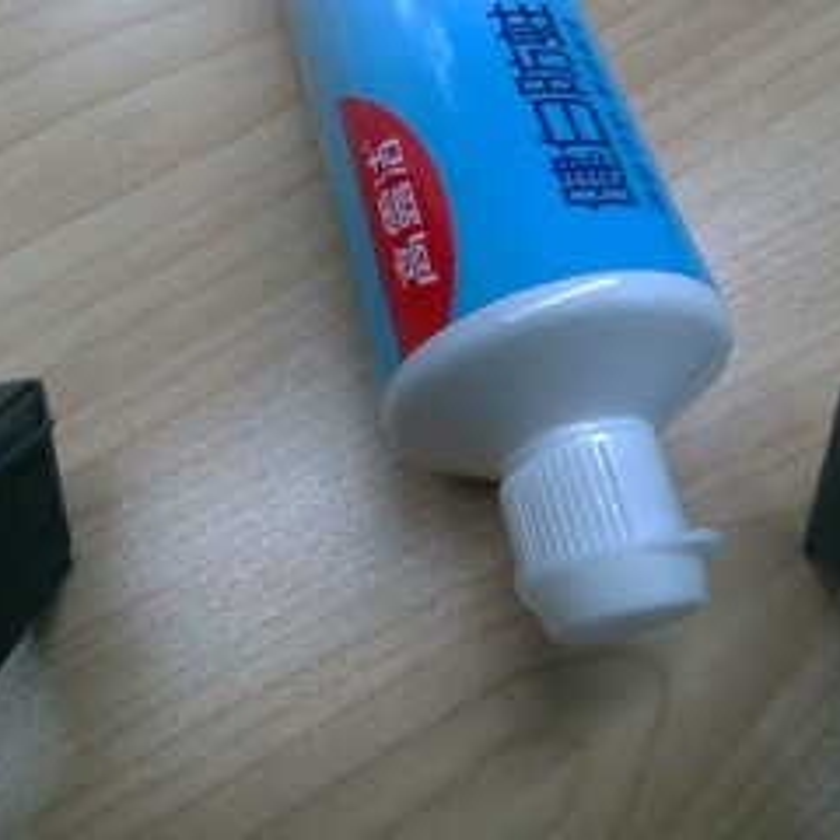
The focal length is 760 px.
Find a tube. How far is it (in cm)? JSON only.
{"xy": [484, 194], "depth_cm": 7.4}
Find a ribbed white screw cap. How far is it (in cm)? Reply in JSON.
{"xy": [600, 526], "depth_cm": 6.9}
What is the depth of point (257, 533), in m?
0.10
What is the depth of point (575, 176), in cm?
7.3
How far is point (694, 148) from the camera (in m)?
0.12
